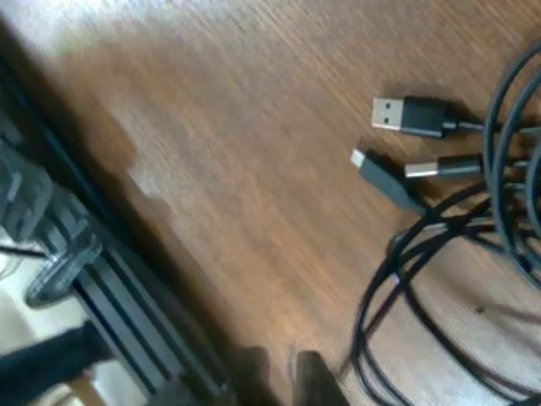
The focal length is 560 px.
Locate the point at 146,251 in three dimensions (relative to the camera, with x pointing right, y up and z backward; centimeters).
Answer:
(-7.3, -2.8, -33.7)

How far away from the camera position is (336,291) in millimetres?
268

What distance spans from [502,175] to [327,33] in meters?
0.093

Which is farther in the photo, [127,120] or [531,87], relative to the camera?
[127,120]

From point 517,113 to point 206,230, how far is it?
6.79 inches

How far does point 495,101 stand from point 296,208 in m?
0.105

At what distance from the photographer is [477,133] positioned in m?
0.210

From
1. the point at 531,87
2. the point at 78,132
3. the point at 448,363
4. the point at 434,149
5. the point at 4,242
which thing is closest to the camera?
the point at 531,87

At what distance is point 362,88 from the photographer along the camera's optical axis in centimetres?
23.2

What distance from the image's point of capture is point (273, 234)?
0.917ft

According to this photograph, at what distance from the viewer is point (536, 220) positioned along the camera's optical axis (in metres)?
0.195

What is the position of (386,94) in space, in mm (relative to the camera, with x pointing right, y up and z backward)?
(48, 45, -227)

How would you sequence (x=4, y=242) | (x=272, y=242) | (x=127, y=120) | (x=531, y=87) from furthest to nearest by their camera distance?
(x=4, y=242) > (x=127, y=120) > (x=272, y=242) > (x=531, y=87)

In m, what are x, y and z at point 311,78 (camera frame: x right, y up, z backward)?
(0.018, 0.055, -0.244)

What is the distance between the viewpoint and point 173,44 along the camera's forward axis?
0.282 metres

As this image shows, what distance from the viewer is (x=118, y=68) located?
309 mm

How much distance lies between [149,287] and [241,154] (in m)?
0.098

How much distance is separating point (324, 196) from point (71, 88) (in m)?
0.176

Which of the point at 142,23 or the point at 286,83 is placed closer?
the point at 286,83

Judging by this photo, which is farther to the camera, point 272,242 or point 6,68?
point 6,68

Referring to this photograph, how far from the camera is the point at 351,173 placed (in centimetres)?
24.6

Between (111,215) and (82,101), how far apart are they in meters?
0.070

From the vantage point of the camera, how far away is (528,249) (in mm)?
204
